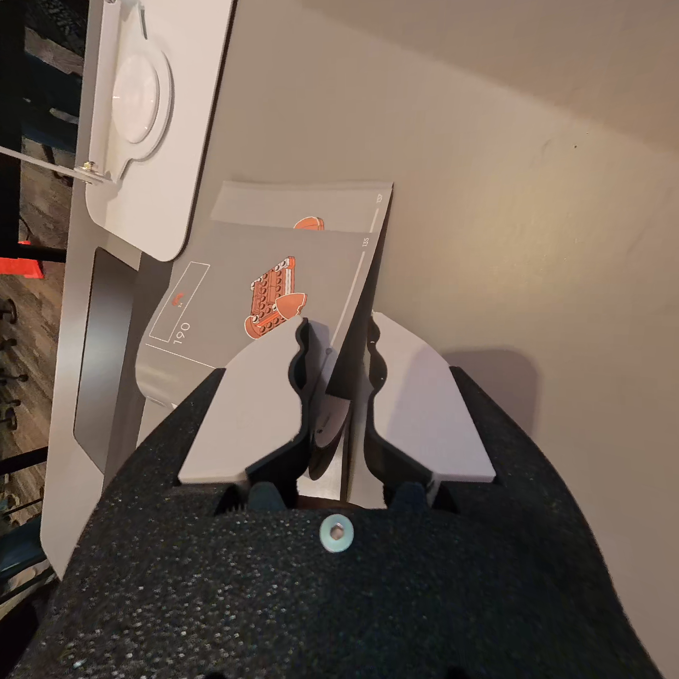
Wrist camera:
shallower of the grey instruction-booklet page at 235,305 and point 117,392 - The grey instruction-booklet page at 235,305.
point 524,145 distance to camera - 126 millimetres.
point 541,444 distance to camera - 133 millimetres.
point 619,564 z distance from camera - 124 millimetres.
line length point 541,444 to the grey instruction-booklet page at 235,305 - 171 millimetres.
camera-to-point 29,592 distance - 1342 millimetres.
